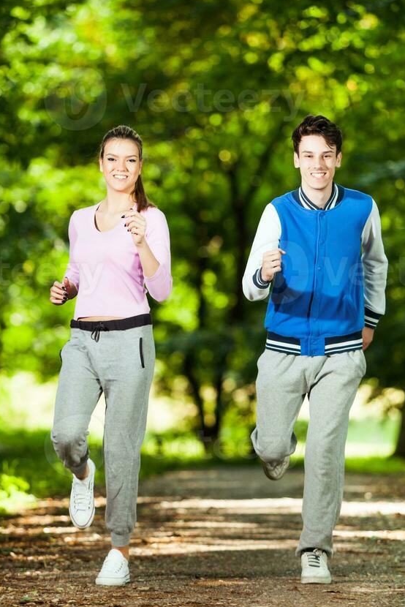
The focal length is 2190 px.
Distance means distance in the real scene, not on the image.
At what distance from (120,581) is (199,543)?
447 centimetres

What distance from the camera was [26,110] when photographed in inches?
1284

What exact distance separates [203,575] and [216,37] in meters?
21.1

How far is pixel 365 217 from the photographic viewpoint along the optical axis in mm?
11391

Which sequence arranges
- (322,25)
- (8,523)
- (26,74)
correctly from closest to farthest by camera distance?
1. (8,523)
2. (322,25)
3. (26,74)

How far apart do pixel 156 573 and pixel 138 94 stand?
2537 centimetres

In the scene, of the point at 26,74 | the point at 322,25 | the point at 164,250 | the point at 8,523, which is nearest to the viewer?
the point at 164,250

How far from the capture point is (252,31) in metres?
27.5

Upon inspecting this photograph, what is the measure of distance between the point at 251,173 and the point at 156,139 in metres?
8.37

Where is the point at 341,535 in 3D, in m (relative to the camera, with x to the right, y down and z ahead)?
(1.03, 1.72, 16.23)

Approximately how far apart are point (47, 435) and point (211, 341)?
437cm

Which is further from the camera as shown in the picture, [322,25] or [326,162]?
[322,25]

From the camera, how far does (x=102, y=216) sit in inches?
446

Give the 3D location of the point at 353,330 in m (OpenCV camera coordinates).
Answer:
(0.78, 0.14, 11.27)

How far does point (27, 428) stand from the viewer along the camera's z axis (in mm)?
52144

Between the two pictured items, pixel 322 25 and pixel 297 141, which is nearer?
pixel 297 141

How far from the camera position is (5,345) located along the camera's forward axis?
152 feet

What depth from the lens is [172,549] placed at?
1467cm

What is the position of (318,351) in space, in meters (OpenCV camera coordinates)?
(0.59, 0.24, 11.17)

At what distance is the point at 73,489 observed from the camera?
11615mm

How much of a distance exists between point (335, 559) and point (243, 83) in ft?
53.0

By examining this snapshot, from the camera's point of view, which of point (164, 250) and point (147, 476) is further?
point (147, 476)

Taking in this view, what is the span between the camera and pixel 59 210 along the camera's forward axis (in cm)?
3709
